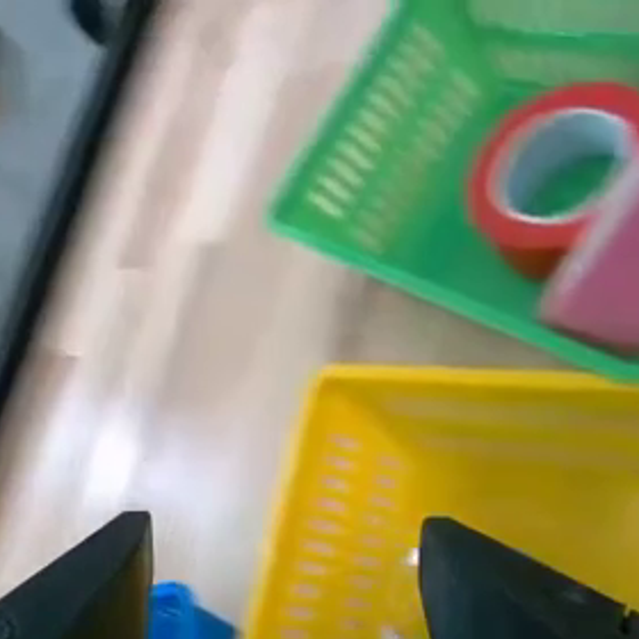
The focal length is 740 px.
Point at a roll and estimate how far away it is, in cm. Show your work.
Pixel: (585, 122)
Endpoints: (494, 243), (605, 83)
Size in the image = sqrt((605 - 494)^2 + (243 - 83)^2) = 195 px
Physical size: about 6.0 cm
Distance = focal length * physical size / size in the image = 740 * 6.0 / 195 = 22.8 cm
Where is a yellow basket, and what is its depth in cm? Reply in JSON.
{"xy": [564, 457], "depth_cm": 22.3}
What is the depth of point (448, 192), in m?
0.295
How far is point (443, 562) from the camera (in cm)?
9.5
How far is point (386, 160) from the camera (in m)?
0.290
